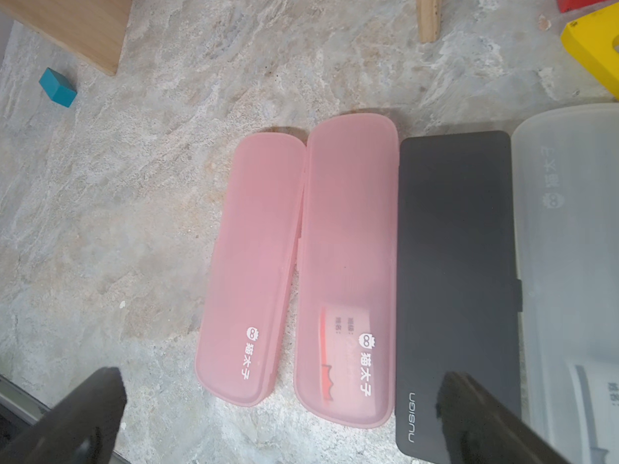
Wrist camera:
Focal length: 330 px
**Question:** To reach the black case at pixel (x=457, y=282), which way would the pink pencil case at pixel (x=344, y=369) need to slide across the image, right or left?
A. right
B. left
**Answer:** A

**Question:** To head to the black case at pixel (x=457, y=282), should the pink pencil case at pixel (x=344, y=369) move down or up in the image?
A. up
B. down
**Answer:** A

